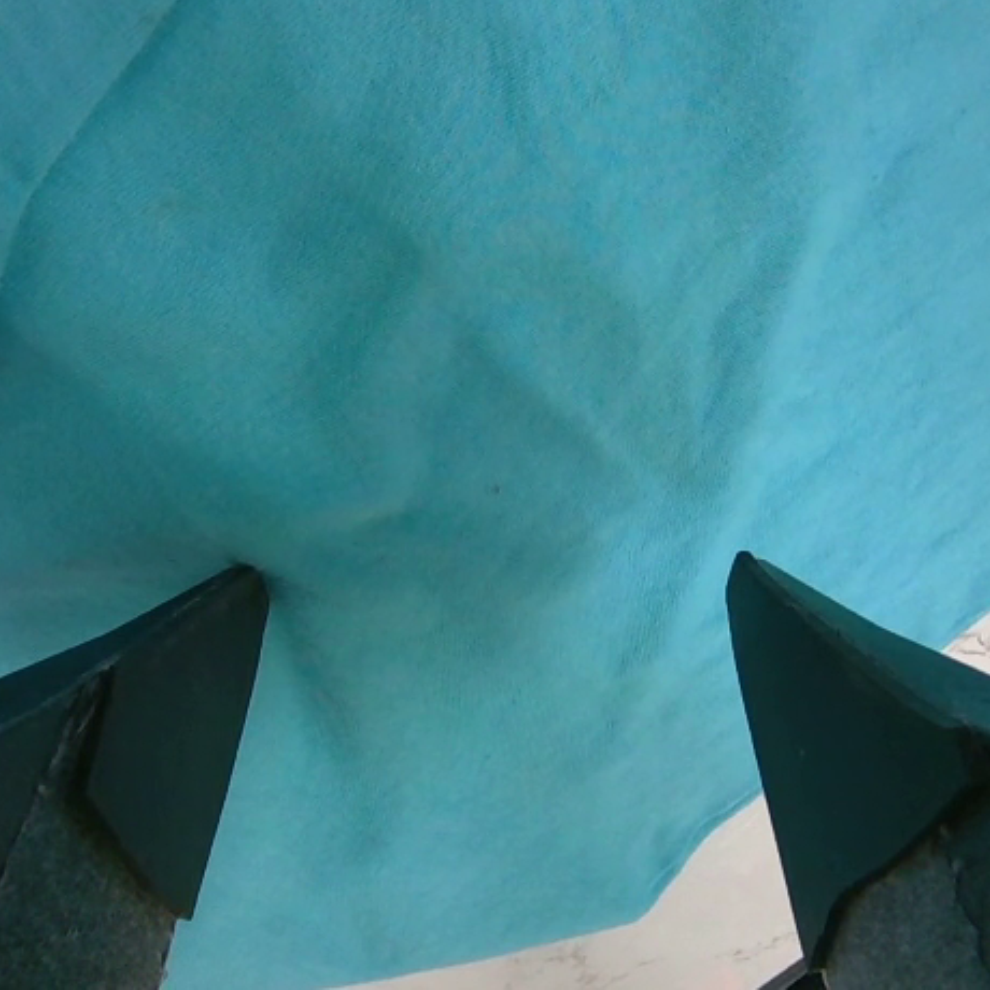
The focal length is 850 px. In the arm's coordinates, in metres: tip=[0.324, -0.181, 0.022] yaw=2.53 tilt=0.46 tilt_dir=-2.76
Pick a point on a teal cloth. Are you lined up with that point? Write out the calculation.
Teal cloth: pixel (474, 295)
Spot straight below the gripper: (470, 540)
Gap right in the picture ≈ 0.001 m
Gap up in the picture ≈ 0.049 m
Picture right, in the arm's axes = (cos(yaw), sin(yaw)) = (cos(2.53), sin(2.53)) = (-0.819, 0.574)
Picture up, in the arm's axes = (-sin(yaw), cos(yaw)) = (-0.574, -0.819)
Move = gap right × picture right + gap up × picture up = 0.001 × (-0.819, 0.574) + 0.049 × (-0.574, -0.819) = (-0.029, -0.040) m
Goal = tip + move = (0.324, -0.181) + (-0.029, -0.040) = (0.295, -0.221) m
Length of the move = √((-0.029)² + (-0.040)²) = 0.049 m
Lined up (within 0.02 m)? 0.049 ≥ 0.02, so no
